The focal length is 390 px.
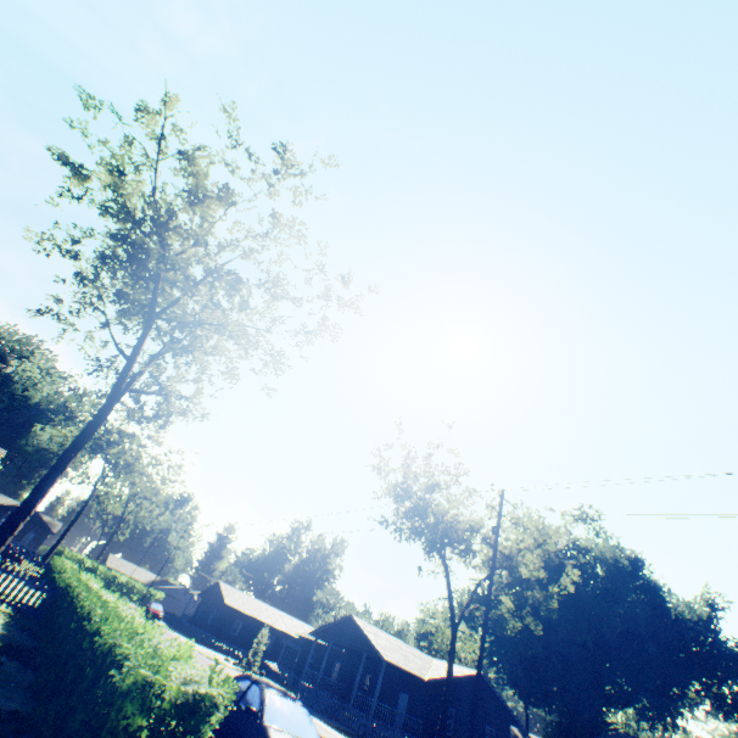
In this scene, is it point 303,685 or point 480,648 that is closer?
point 480,648

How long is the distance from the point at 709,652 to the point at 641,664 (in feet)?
22.5

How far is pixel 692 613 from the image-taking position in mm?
42106

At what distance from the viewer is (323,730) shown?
20186 millimetres

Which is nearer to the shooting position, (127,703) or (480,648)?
(127,703)

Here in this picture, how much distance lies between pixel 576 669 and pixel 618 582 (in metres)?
10.3

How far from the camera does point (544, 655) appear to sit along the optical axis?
42139mm

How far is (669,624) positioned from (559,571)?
12.4 meters

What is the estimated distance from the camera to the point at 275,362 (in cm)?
1949

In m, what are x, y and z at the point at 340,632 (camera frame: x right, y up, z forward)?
(-2.55, -22.95, 34.18)

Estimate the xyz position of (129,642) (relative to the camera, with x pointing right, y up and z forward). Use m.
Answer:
(-3.46, -3.93, 5.62)

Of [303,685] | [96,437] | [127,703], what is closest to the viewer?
[127,703]

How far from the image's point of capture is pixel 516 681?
41.6m

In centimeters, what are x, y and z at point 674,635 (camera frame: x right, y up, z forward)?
(3157, -2748, 4081)

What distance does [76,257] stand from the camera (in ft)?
68.8

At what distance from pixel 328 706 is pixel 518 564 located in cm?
1780

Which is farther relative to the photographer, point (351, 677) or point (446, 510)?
point (351, 677)

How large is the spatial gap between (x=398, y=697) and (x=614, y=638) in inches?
1022

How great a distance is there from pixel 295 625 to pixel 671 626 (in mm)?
45810

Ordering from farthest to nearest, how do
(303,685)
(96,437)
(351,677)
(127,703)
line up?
(96,437) > (351,677) > (303,685) > (127,703)

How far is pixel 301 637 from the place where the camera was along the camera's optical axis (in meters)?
45.9

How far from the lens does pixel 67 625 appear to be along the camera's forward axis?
9.58m

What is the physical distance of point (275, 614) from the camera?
54573 mm
